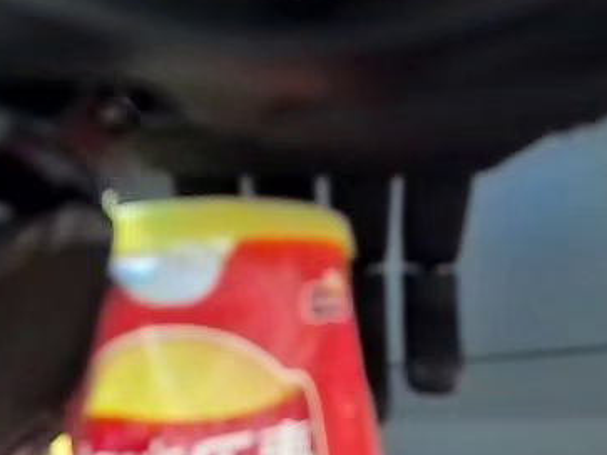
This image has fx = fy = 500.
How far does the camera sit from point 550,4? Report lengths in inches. 1.9 in
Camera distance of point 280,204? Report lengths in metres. 0.092 m
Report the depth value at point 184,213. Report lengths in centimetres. 8.8 cm
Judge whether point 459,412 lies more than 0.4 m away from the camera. no
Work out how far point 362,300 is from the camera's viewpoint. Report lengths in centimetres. 12.3 cm
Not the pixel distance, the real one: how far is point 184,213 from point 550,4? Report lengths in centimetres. 6.2 cm
